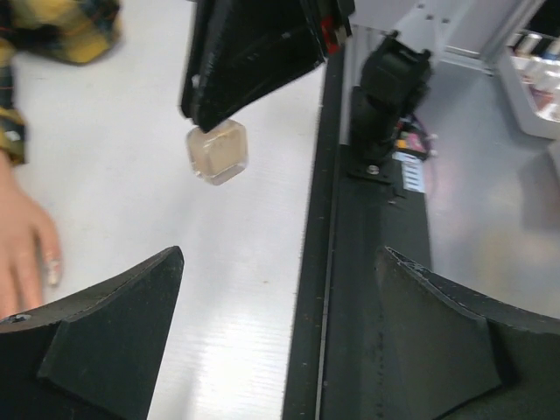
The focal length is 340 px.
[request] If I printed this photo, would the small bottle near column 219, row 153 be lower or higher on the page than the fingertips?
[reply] The small bottle near column 219, row 153 is higher in the photo.
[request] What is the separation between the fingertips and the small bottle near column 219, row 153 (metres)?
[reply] That's about 0.08m.
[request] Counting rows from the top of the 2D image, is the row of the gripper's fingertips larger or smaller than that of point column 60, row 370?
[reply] The row number is smaller for the gripper's fingertips.
